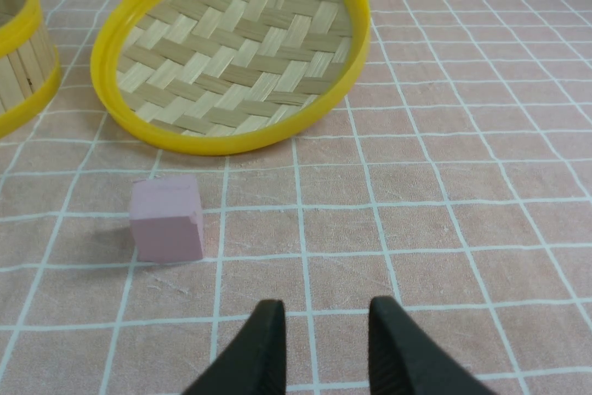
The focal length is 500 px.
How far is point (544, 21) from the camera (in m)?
0.544
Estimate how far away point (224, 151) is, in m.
0.348
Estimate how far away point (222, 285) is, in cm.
26.8
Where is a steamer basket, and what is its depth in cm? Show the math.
Location: (221, 73)
Opposite edges: (92, 77), (357, 77)
Size in the image = 357 - 92 = 265 px
Physical size ~ 21.0 cm
Distance from the camera = focal length * physical size / size in the image = 500 * 21.0 / 265 = 39.6 cm
